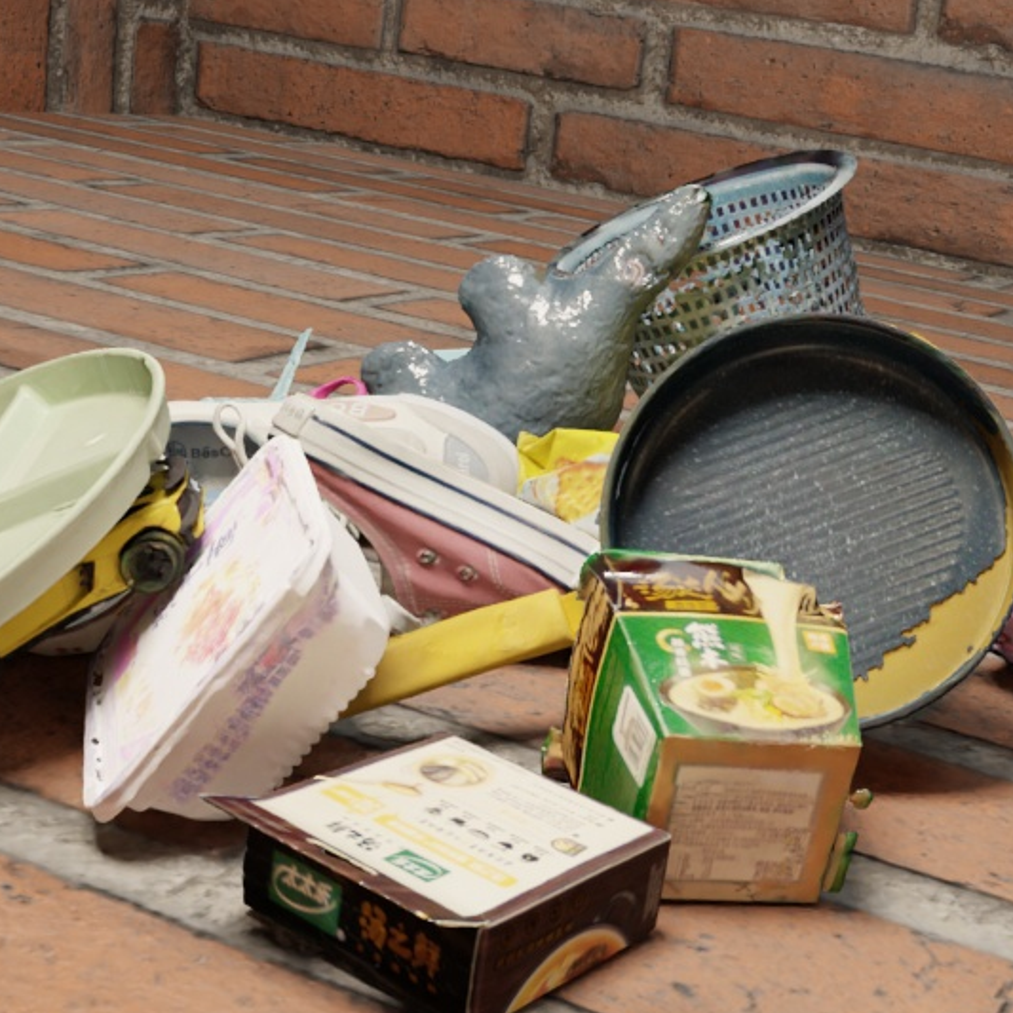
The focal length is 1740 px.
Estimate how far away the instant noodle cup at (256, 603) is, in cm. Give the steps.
Opposite edges: (337, 517), (96, 820)
True span ≈ 15.8 cm
Apparent span = √((337 - 96)² + (820 - 517)²) = 387 px
Depth = focal length · true span / apparent span = 1740 · 15.8 / 387 = 71.0 cm
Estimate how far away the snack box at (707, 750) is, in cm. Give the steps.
Opposite edges: (707, 558), (707, 902)
True span ≈ 13.8 cm
Apparent span = 902 - 558 = 344 px
Depth = focal length · true span / apparent span = 1740 · 13.8 / 344 = 69.8 cm
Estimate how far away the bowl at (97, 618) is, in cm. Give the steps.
Opposite edges: (182, 457), (43, 655)
True span ≈ 11.5 cm
Apparent span = √((182 - 43)² + (655 - 457)²) = 242 px
Depth = focal length · true span / apparent span = 1740 · 11.5 / 242 = 82.7 cm
